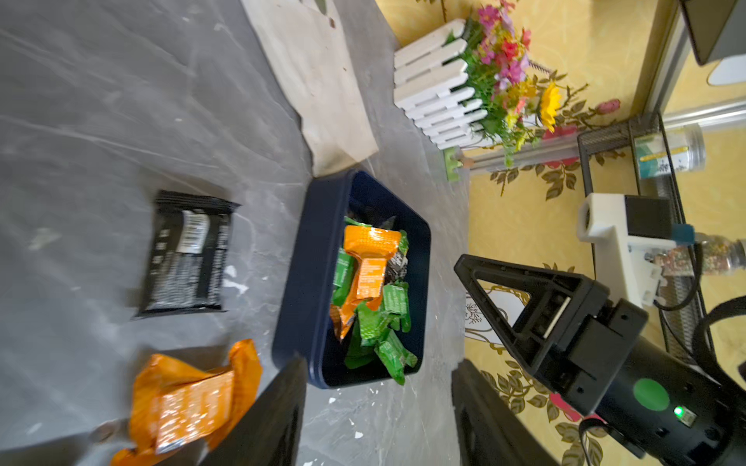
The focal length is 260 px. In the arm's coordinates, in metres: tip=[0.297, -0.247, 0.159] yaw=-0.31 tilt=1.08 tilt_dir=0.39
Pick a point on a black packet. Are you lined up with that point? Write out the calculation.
Black packet: pixel (182, 287)
Going straight down, the gripper lands at: (195, 320)
Gap right in the image ≈ -0.015 m
Gap up in the image ≈ 0.024 m
Image right, in the arm's axes = (cos(yaw), sin(yaw)) = (cos(-0.31), sin(-0.31)) = (0.952, -0.305)
Image up, in the arm's axes = (-sin(yaw), cos(yaw)) = (0.305, 0.952)
Move = gap right * image right + gap up * image up = -0.015 * (0.952, -0.305) + 0.024 * (0.305, 0.952) = (-0.007, 0.027) m
Target = tip + move = (0.297, -0.247) + (-0.007, 0.027) = (0.290, -0.220) m
Length of the move = sqrt((-0.007)^2 + 0.027^2) = 0.028 m
Lined up (within 0.02 m)? 0.028 >= 0.02, so no
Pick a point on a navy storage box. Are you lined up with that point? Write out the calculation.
Navy storage box: pixel (304, 340)
Going straight down, the gripper lands at: (195, 320)
Gap right in the image ≈ 0.064 m
Gap up in the image ≈ -0.020 m
Image right, in the arm's axes = (cos(yaw), sin(yaw)) = (cos(-0.31), sin(-0.31)) = (0.952, -0.305)
Image up, in the arm's axes = (-sin(yaw), cos(yaw)) = (0.305, 0.952)
Move = gap right * image right + gap up * image up = 0.064 * (0.952, -0.305) + (-0.020) * (0.305, 0.952) = (0.055, -0.039) m
Target = tip + move = (0.297, -0.247) + (0.055, -0.039) = (0.352, -0.286) m
Length of the move = sqrt(0.055^2 + (-0.039)^2) = 0.067 m
Lined up (within 0.02 m)? 0.067 >= 0.02, so no
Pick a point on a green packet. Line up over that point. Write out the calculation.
Green packet: pixel (394, 356)
Going straight down, the gripper lands at: (195, 320)
Gap right in the image ≈ 0.171 m
Gap up in the image ≈ -0.056 m
Image right, in the arm's axes = (cos(yaw), sin(yaw)) = (cos(-0.31), sin(-0.31)) = (0.952, -0.305)
Image up, in the arm's axes = (-sin(yaw), cos(yaw)) = (0.305, 0.952)
Move = gap right * image right + gap up * image up = 0.171 * (0.952, -0.305) + (-0.056) * (0.305, 0.952) = (0.146, -0.105) m
Target = tip + move = (0.297, -0.247) + (0.146, -0.105) = (0.443, -0.352) m
Length of the move = sqrt(0.146^2 + (-0.105)^2) = 0.180 m
Lined up to begin with (within 0.02 m)? 0.180 >= 0.02, so no
